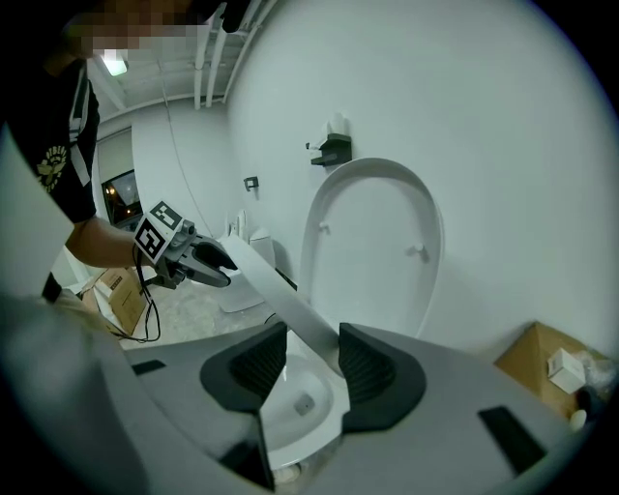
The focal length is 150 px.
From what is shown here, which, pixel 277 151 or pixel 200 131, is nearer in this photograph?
pixel 277 151

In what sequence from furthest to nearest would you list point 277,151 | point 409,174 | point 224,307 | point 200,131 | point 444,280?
point 200,131, point 224,307, point 277,151, point 444,280, point 409,174

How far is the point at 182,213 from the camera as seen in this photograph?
186.8 cm

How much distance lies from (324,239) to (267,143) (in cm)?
105.6

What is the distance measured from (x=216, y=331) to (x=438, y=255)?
1.474m

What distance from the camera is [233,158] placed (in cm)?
193.0

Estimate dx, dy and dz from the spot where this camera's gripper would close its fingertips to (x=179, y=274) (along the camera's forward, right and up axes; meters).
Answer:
(0.117, -0.246, 0.007)

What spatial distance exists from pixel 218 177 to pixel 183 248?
8.359 feet

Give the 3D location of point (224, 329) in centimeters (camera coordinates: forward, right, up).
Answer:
(104.6, -72.7, -66.7)

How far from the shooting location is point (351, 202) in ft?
1.160

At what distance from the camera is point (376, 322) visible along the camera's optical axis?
345 millimetres

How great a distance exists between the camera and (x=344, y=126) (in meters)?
0.463

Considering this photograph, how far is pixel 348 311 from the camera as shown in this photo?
1.365 feet

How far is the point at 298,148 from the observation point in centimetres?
72.9

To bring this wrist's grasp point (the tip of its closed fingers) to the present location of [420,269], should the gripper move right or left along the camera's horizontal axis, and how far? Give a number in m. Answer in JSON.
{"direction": "right", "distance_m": 0.226}

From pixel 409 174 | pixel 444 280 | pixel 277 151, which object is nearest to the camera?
pixel 409 174

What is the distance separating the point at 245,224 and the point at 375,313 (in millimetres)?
1051

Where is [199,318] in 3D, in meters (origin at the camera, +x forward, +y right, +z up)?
(1.137, -1.072, -0.660)

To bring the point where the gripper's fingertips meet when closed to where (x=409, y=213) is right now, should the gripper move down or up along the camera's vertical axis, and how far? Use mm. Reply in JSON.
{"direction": "up", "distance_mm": 127}

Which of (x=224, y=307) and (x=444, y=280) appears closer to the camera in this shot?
(x=444, y=280)

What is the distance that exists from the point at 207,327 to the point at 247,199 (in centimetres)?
162.6

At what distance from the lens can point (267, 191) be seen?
126.5 centimetres

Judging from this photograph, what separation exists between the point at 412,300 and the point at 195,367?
35.4cm

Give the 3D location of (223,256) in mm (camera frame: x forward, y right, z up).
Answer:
(296, -192, -14)

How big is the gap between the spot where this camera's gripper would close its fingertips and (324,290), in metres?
0.390

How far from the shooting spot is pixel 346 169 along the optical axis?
1.054ft

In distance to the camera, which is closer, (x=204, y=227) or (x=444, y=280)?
(x=444, y=280)
